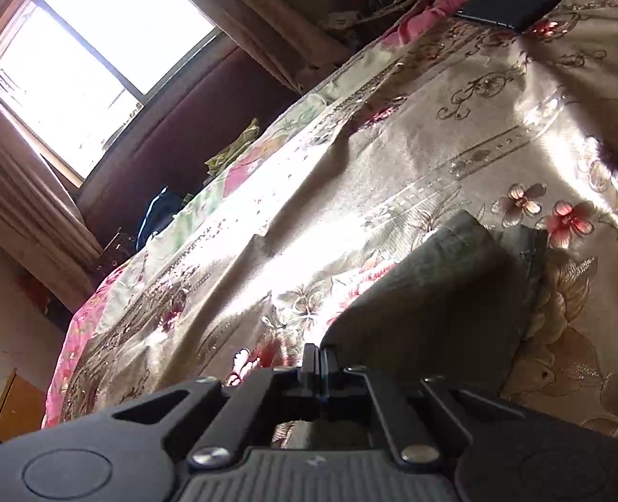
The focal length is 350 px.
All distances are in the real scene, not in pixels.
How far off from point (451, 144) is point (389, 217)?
9.8 centimetres

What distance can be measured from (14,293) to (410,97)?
2.583 metres

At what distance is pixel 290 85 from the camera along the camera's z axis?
65.48 inches

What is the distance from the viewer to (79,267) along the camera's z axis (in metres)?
1.844

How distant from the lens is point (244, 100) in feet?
5.715

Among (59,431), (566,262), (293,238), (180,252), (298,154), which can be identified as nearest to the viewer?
(59,431)

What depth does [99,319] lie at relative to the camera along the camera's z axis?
0.893m

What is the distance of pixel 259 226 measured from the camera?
0.460m

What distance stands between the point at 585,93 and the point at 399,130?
0.725 feet

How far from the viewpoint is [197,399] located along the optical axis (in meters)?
0.073

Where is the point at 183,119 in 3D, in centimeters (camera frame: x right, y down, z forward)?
(-67.6, -71.5, 174.7)

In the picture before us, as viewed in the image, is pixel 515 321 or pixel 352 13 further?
pixel 352 13

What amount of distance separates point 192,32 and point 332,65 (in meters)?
0.934

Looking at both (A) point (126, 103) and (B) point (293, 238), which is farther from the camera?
(A) point (126, 103)

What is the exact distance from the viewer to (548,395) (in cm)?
13.0

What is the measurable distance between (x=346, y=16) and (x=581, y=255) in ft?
5.550

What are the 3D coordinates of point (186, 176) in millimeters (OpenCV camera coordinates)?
(-673, -413, 1840)

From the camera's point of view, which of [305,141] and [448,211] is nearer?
[448,211]

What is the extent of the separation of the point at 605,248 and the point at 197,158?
191.4 cm

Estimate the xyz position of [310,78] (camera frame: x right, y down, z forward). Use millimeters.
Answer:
(7, -875, 1648)

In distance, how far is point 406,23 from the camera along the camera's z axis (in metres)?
0.731

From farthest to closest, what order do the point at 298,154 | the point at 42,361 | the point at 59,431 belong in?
the point at 42,361, the point at 298,154, the point at 59,431

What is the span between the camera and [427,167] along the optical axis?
1.028 ft
